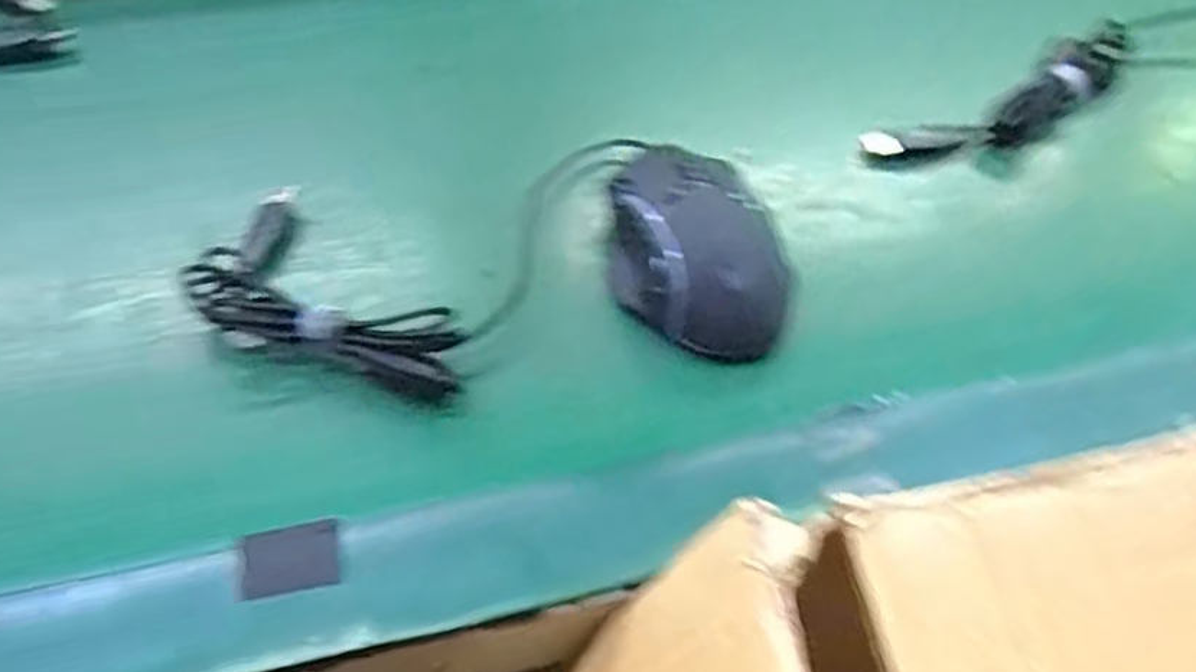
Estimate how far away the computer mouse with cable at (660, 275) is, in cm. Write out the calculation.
Edge pixels: (198, 315), (777, 235)
Real size ≈ 24.7 cm
Apparent size = sqrt((777 - 198)^2 + (315 - 235)^2) = 585 px
Focal length ≈ 910 px
Depth = focal length * real size / apparent size = 910 * 24.7 / 585 = 38.4 cm
